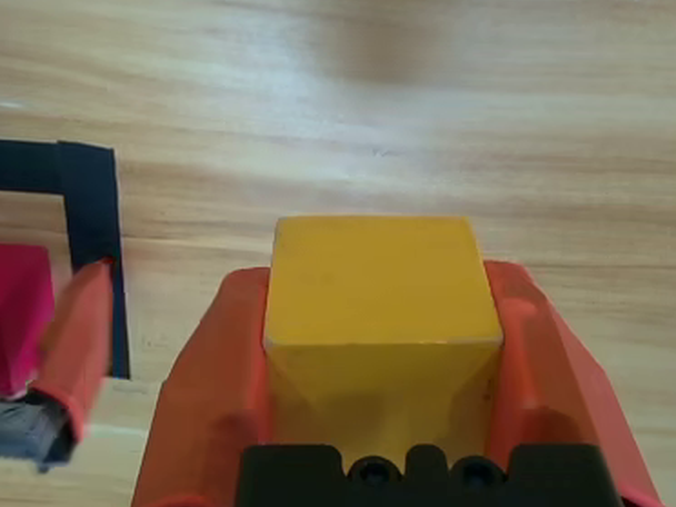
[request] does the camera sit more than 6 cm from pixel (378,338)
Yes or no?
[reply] yes
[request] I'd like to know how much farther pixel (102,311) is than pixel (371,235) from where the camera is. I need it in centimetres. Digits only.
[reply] 11.9
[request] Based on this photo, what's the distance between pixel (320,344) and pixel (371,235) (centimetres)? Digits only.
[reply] 2.8
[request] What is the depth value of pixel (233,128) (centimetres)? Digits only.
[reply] 24.4
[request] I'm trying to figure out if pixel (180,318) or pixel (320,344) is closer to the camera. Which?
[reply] pixel (320,344)
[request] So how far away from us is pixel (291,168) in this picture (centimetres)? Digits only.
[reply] 25.0
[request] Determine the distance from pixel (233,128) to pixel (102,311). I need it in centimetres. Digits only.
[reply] 8.0
